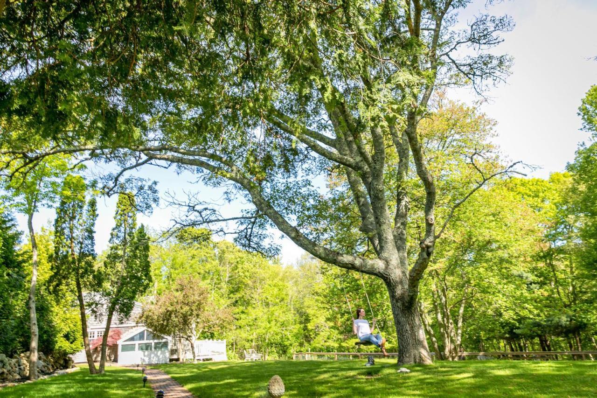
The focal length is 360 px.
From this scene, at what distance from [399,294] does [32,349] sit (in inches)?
621

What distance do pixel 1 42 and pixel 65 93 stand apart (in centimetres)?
102

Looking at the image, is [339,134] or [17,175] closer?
[339,134]

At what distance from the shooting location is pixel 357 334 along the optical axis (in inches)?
370

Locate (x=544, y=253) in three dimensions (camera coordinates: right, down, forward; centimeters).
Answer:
(1690, 375, 2455)

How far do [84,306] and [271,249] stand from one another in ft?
37.2

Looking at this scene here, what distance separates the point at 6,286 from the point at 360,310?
53.3 ft

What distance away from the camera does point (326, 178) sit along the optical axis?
21.3 metres

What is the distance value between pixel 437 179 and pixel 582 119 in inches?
461

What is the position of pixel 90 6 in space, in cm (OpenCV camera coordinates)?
(-316, -292, 543)

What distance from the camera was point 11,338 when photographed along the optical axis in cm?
1672

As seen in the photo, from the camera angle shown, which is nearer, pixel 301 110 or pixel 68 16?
pixel 68 16

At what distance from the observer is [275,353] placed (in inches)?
1532

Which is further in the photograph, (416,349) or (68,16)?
(416,349)

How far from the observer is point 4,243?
1752cm

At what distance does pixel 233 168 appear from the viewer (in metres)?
8.23

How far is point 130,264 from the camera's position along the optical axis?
57.9ft

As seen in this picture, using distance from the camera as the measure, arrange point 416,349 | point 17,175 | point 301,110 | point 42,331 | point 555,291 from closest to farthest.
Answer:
point 301,110
point 416,349
point 17,175
point 42,331
point 555,291

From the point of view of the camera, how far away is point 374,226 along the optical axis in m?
10.2

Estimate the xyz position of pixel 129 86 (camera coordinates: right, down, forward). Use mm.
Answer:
(-2849, -1894, 6023)

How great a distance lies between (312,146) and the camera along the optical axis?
31.4 feet

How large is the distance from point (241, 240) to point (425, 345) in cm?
607

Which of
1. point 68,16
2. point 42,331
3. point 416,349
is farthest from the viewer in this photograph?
point 42,331
